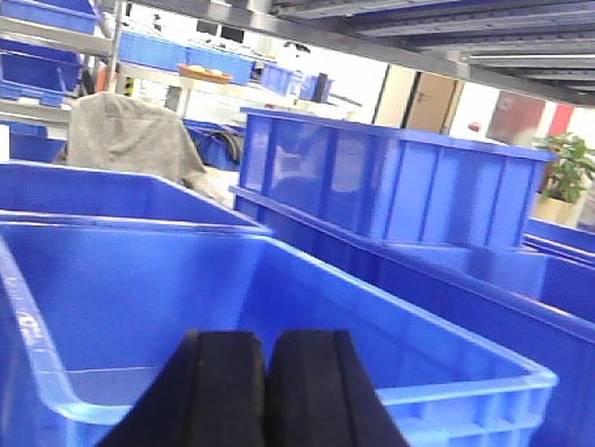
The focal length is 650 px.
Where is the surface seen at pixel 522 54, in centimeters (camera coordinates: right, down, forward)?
(39.5, -29.9, 115.8)

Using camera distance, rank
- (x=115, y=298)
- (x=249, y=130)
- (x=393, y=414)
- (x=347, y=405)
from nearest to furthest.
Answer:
(x=347, y=405) → (x=393, y=414) → (x=115, y=298) → (x=249, y=130)

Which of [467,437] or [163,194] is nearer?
[467,437]

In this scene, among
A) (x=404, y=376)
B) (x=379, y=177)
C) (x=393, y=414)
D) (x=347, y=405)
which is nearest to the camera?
(x=347, y=405)

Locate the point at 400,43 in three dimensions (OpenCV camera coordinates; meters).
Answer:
(0.196, -0.343, 1.232)

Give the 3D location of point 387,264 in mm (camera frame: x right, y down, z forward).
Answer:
(115, 52, 842)

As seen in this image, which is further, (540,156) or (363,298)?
(540,156)

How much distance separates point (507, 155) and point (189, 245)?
51.6 cm

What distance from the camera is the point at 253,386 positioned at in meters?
0.103

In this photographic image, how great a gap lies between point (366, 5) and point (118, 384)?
24.32 inches

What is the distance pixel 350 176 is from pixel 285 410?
832 millimetres

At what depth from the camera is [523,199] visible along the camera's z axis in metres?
1.010

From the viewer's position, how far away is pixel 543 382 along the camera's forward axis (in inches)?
16.26

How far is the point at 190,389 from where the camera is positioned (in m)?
0.099

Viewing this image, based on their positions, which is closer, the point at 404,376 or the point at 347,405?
the point at 347,405

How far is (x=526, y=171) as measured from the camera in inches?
39.09

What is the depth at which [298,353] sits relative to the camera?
4.35 inches

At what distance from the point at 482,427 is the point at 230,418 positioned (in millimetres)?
333

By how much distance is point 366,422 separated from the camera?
0.095 metres

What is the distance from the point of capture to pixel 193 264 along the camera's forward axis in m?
0.712

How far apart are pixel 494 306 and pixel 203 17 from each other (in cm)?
72.4

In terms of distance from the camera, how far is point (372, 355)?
1.829 feet

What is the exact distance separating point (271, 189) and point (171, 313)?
16.24 inches
